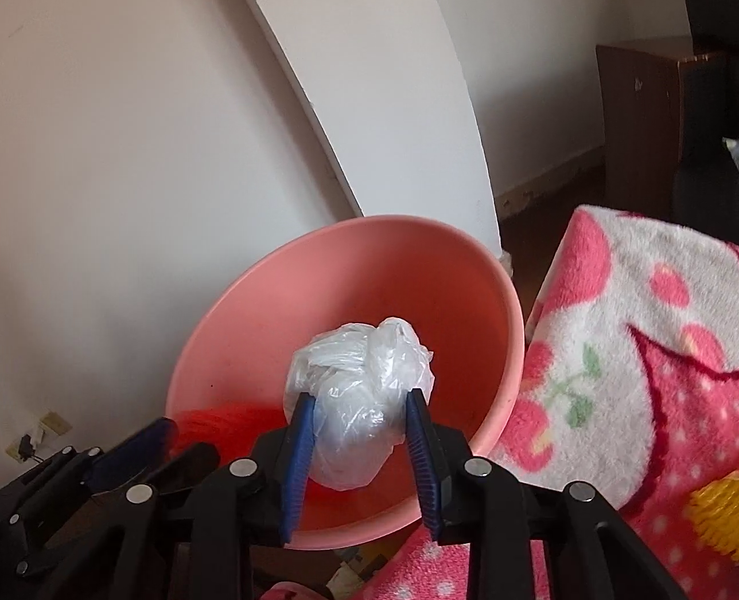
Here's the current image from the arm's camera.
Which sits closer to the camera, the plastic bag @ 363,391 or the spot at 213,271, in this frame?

the plastic bag @ 363,391

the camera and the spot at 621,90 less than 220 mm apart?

no

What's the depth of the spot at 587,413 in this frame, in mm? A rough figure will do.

around 139 mm

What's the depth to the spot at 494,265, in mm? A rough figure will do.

around 182 mm

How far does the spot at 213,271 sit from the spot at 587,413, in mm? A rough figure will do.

around 717 mm

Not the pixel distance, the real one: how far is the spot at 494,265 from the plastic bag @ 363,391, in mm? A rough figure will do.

around 109 mm

